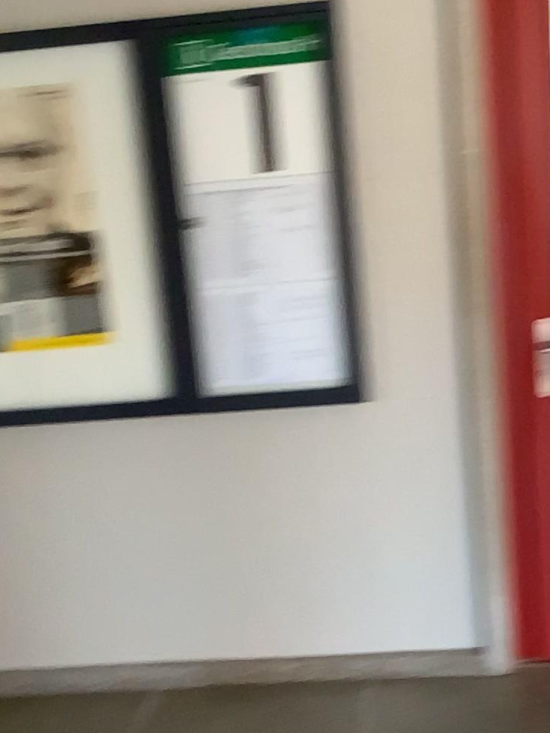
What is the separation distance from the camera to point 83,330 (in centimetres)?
364

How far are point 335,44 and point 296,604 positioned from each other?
1677 millimetres

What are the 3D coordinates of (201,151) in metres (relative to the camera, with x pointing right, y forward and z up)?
(-0.21, 3.49, 0.62)

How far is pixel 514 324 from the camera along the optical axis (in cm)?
347

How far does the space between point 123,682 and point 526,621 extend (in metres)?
1.29

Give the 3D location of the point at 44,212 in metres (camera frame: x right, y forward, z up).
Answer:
(-0.68, 3.59, 0.45)

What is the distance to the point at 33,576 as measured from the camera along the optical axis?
12.5ft

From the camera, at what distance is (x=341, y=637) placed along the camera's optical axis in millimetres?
3700

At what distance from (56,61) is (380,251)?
108 centimetres

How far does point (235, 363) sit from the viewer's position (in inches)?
142

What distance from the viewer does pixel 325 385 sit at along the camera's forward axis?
3.58m

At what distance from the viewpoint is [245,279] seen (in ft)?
11.6

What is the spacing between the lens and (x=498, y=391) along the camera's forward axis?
348 centimetres

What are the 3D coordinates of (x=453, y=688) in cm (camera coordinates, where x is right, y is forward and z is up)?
(53, 353, -96)

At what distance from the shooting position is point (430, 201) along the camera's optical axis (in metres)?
3.43
